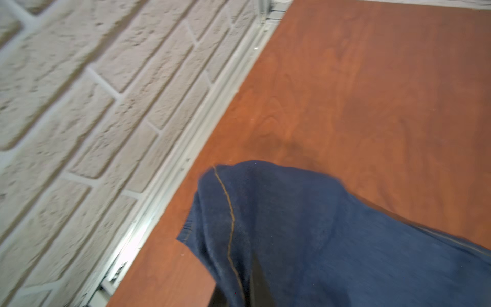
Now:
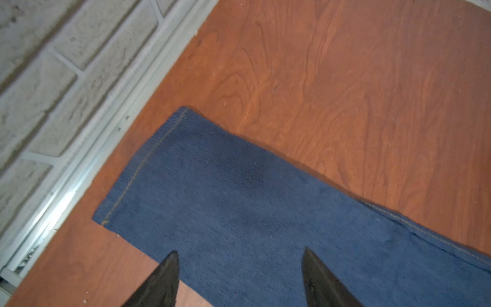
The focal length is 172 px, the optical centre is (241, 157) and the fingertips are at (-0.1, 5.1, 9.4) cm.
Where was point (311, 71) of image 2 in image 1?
[339, 105]
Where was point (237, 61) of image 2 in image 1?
[271, 106]
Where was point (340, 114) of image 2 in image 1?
[374, 140]
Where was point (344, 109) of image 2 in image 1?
[378, 134]
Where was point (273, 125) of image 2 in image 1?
[307, 155]
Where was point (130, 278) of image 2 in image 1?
[191, 292]
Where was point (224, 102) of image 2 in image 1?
[262, 140]
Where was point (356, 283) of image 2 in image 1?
out of view
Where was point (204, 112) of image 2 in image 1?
[246, 150]
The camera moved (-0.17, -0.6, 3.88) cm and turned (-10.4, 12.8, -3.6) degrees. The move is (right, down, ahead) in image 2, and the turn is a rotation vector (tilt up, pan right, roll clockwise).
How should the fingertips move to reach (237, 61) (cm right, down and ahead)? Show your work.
Same point in image 1: (271, 106)
Lens distortion: small, but non-square pixels can throw off triangulation
Depth ≈ 25.2 cm
Right of the camera ≈ -0.6 cm
Down from the camera ≈ -13.2 cm
From the fingertips = (right, down, depth) − fingertips = (-0.6, -13.2, 25.2) − (-0.1, 5.1, 9.4) = (-0.5, -18.3, 15.8) cm
Between the fingers? no
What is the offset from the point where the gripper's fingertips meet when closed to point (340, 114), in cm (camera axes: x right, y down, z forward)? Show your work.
Same point in image 1: (374, 140)
Lens distortion: small
Without the rotation = (374, 140) rotated by (10.4, -12.8, 3.6) degrees = (325, 118)
Disparity in x = 325 − 340 = -15 px
Pixels from centre = 325 − 241 = 84 px
Depth = (focal length × move right − pixels from centre × move ahead) ÷ disparity = (172 × (-0.17) − 84 × 3.88) ÷ (-15) = (-29.24 − 325.92) ÷ (-15) = -355.16 ÷ (-15) = 23.7 cm
Right of the camera ≈ 13.6 cm
Down from the camera ≈ -5.6 cm
From the fingertips = (right, down, depth) − fingertips = (13.6, -5.6, 23.7) − (-0.1, 5.1, 9.4) = (13.7, -10.7, 14.3) cm
Between the fingers? no
